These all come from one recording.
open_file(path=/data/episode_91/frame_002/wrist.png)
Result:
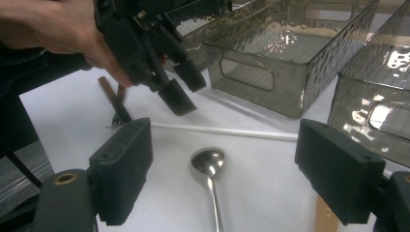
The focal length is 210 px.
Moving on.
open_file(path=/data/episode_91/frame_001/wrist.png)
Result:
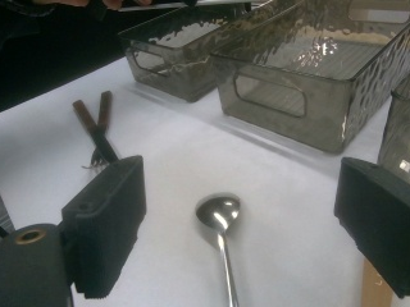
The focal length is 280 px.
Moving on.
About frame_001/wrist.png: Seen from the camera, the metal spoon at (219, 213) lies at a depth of 9 inches.
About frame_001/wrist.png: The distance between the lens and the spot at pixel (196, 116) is 14 inches.
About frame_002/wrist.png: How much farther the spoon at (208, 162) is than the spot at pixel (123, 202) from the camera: 6 inches.
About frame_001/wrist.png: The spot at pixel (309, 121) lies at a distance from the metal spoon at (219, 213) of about 5 inches.
